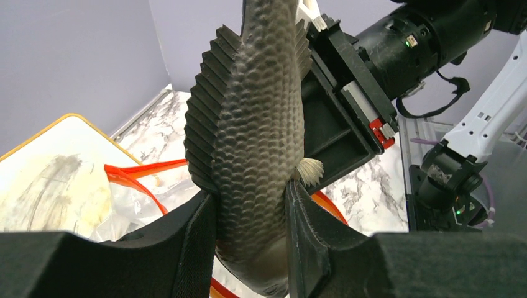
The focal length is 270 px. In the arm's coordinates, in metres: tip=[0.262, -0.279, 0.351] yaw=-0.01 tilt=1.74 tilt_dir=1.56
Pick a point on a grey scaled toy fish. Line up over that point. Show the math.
Grey scaled toy fish: at (244, 116)
Going straight down, the gripper lands at: (252, 185)
Gap right in the image ≈ 0.000 m
Gap up in the image ≈ -0.009 m (measured parallel to the ground, though from here the point appears above the landing spot)
Image right, in the arm's axes = (cos(yaw), sin(yaw)) = (cos(-0.01), sin(-0.01)) = (1.000, -0.010)
Image up, in the arm's axes = (-sin(yaw), cos(yaw)) = (0.010, 1.000)
Move = gap right * image right + gap up * image up = 0.000 * (1.000, -0.010) + (-0.009) * (0.010, 1.000) = (0.000, -0.009) m
Target = tip + move = (0.262, -0.279) + (0.000, -0.009) = (0.262, -0.288) m
Distance to move = sqrt(0.000^2 + (-0.009)^2) = 0.009 m
Lined up to begin with (within 0.02 m)? 0.009 < 0.02, so yes
